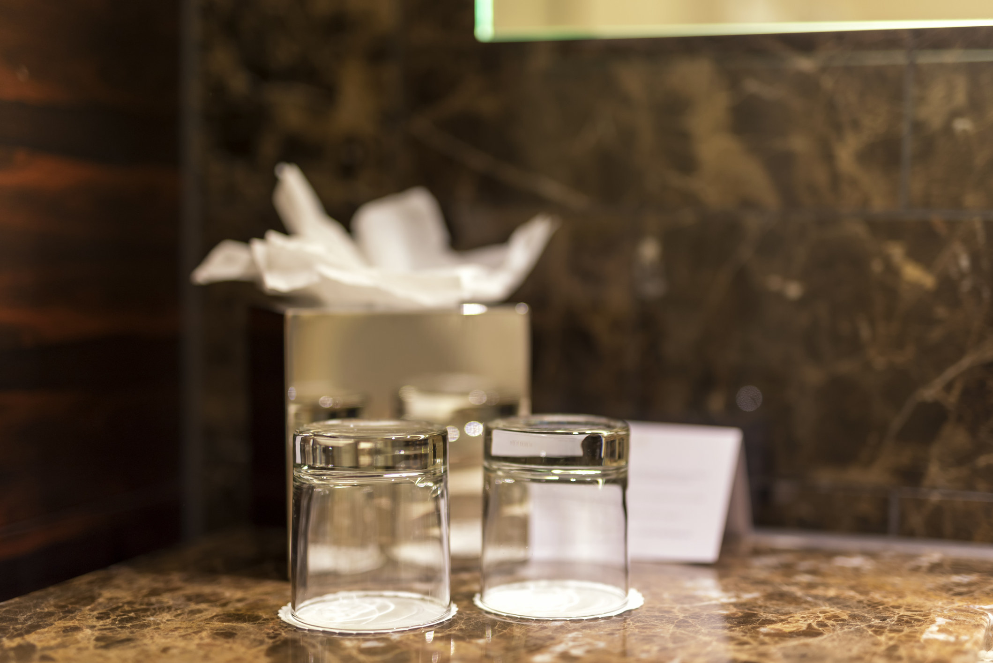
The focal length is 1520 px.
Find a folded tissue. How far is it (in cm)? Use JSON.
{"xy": [373, 253], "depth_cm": 83.8}
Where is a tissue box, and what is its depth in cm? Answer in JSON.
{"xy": [369, 371], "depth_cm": 77.8}
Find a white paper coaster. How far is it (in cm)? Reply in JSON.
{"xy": [368, 611], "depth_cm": 71.2}
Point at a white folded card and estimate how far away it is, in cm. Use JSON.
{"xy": [680, 489], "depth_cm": 84.3}
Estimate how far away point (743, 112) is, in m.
0.890
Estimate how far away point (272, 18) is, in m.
0.889
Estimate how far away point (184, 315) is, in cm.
86.2
